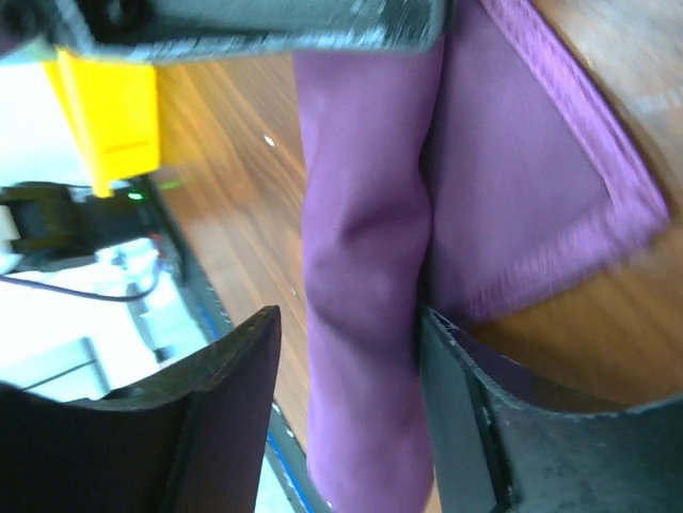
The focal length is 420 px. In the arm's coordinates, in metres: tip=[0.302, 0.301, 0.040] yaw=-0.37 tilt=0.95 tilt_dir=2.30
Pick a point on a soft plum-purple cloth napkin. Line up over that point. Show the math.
Soft plum-purple cloth napkin: at (473, 165)
Going straight down, the gripper lands at: (346, 313)
Offset right in the picture ~ 0.025 m
Offset up in the picture ~ 0.054 m
Picture right, in the arm's axes = (cos(yaw), sin(yaw)) = (cos(-0.37), sin(-0.37)) = (0.932, -0.362)
Picture up, in the arm's axes = (-sin(yaw), cos(yaw)) = (0.362, 0.932)
Move = offset right * picture right + offset up * picture up = 0.025 * (0.932, -0.362) + 0.054 * (0.362, 0.932) = (0.043, 0.041) m
New position = tip + move = (0.302, 0.301) + (0.043, 0.041) = (0.345, 0.342) m
Distance to move = sqrt(0.043**2 + 0.041**2) = 0.059 m
Lined up before moving (within 0.02 m)? 0.059 >= 0.02, so no
